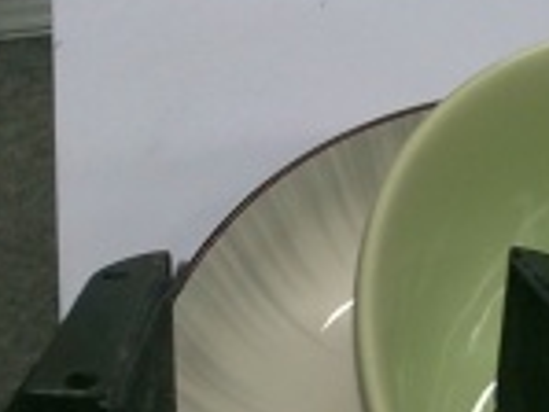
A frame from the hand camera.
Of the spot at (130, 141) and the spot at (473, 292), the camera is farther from the spot at (130, 141).
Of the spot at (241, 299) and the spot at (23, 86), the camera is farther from the spot at (23, 86).
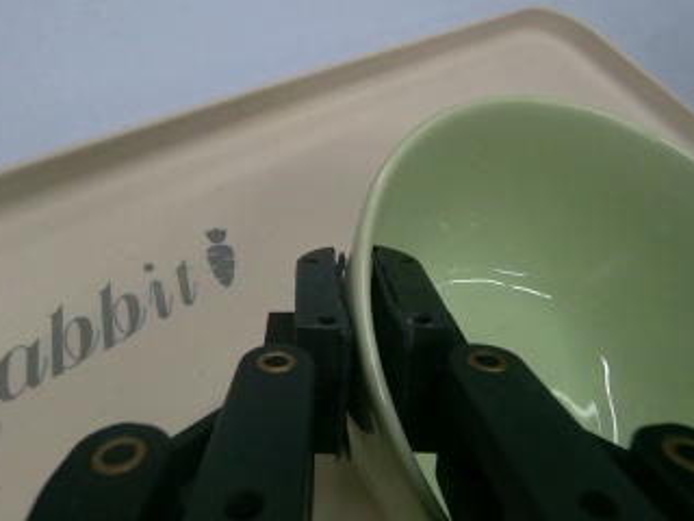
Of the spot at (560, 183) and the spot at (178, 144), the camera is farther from the spot at (178, 144).
